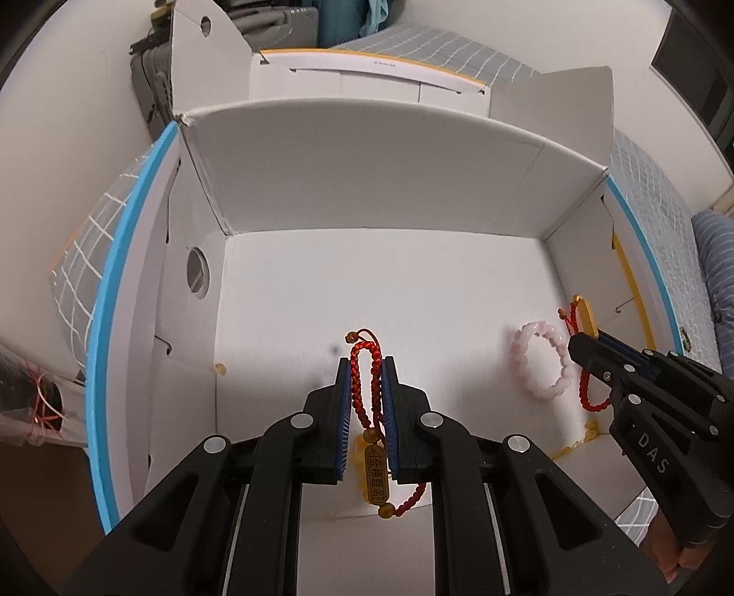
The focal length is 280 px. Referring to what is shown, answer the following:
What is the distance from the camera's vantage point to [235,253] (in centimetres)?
20.8

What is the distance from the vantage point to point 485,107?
1.053 ft

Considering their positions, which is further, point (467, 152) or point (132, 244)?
point (467, 152)

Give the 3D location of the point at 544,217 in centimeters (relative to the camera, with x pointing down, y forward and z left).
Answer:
(-8.3, 23.1, -17.8)

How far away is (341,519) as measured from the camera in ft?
0.472

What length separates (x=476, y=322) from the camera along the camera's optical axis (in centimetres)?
21.4

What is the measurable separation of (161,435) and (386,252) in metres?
0.202

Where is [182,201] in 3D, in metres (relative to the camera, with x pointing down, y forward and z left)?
(-0.057, 0.129, 0.104)

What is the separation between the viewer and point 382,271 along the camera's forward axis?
0.221 m

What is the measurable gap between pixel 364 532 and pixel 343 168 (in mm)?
243

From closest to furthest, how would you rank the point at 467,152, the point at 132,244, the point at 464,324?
the point at 132,244, the point at 467,152, the point at 464,324

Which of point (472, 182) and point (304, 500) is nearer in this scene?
point (304, 500)

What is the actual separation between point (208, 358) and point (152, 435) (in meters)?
0.085

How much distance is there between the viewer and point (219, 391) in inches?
6.61

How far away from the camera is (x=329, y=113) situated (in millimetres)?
128

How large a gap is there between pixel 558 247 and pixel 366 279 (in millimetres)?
211

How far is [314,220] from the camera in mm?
216

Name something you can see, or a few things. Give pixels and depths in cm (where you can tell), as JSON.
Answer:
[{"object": "inscribed gold tag", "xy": [376, 477], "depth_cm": 9.9}, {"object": "open white box", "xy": [367, 193], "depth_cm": 19.4}, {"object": "pink bead bracelet", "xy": [544, 362]}]
